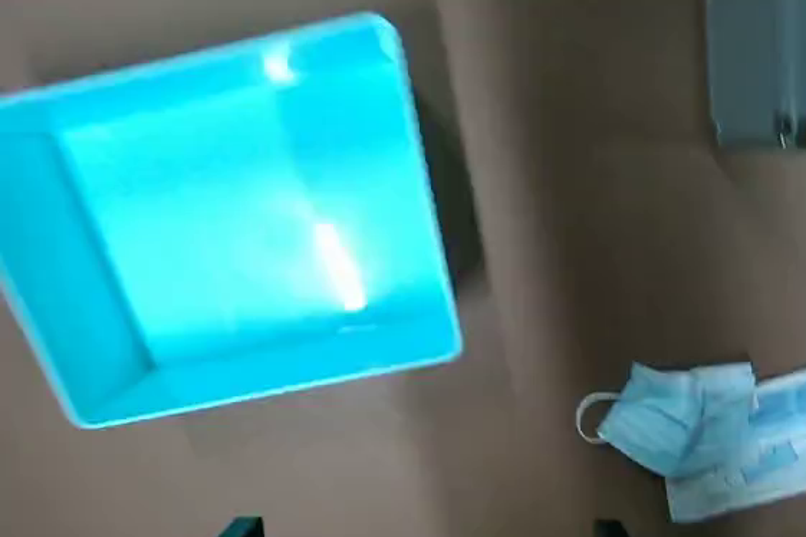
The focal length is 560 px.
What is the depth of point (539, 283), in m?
0.516
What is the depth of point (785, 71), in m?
0.346
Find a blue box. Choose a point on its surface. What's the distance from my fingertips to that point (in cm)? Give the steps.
Where the fingertips would meet: pixel (432, 527), depth: about 15.6 cm
Blue box: pixel (221, 237), depth: about 49.5 cm
Forward = object depth - fingertip depth = 49.5 - 15.6 = 33.9 cm
Right of the fingertips: about -20.6 cm
Down from the fingertips: about -14.8 cm
Distance = sqrt(forward^2 + right^2 + down^2) = sqrt(33.9^2 + (-20.6)^2 + (-14.8)^2) = 42.3 cm
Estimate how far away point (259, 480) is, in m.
0.582
